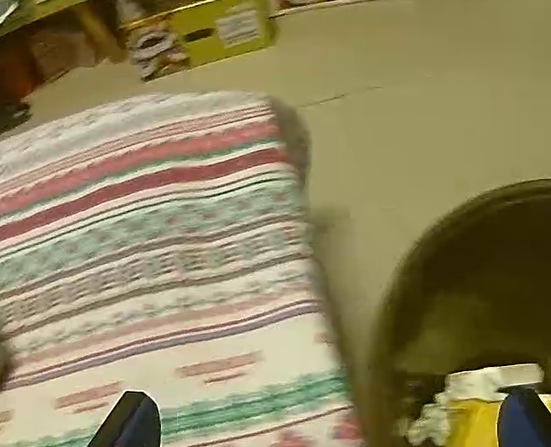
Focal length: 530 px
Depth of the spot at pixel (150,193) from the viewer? roughly 0.323 m
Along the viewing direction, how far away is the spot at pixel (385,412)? roughly 0.238 m
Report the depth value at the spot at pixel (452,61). roughly 0.878 m
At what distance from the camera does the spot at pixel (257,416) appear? roughly 0.228 m
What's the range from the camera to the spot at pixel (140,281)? roughly 0.282 m
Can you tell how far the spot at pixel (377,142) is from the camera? roughly 0.770 m
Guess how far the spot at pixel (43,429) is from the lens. roughly 0.235 m
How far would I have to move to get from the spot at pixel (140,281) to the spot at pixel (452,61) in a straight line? roughly 0.782 m
